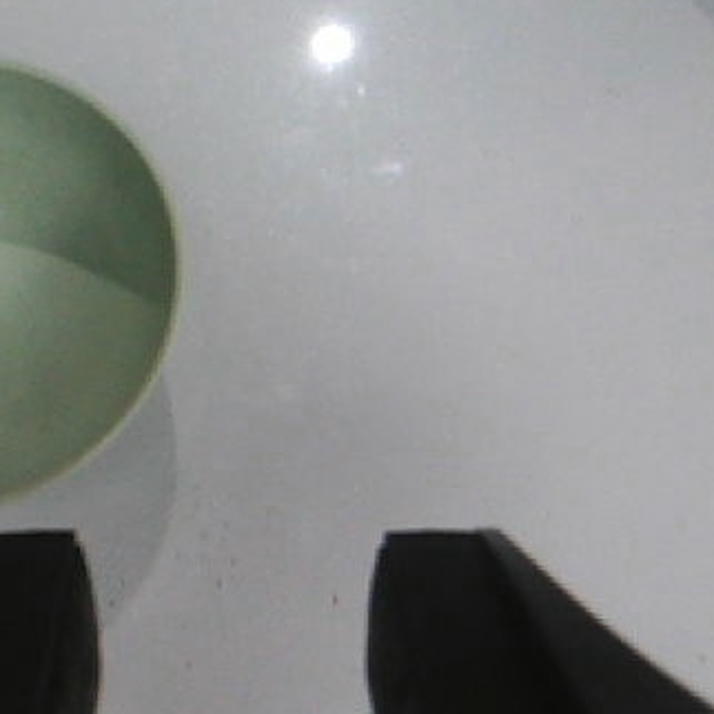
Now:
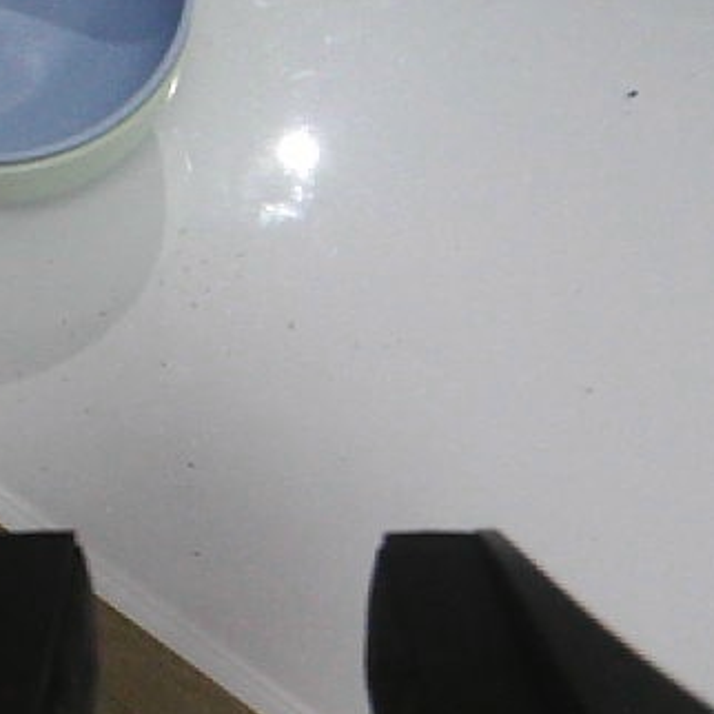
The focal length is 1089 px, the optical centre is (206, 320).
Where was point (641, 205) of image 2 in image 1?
out of view
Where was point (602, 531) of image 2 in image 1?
out of view
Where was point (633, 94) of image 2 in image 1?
out of view
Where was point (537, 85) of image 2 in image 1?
[611, 248]
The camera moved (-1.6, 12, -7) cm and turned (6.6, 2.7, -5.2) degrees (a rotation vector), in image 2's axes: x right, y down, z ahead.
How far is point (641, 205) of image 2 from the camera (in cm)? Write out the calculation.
In image 1: out of view, so can't triangulate
Depth by eye ≈ 40.4 cm
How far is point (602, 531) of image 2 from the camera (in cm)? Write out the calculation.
In image 1: out of view, so can't triangulate
Depth by eye ≈ 35.4 cm
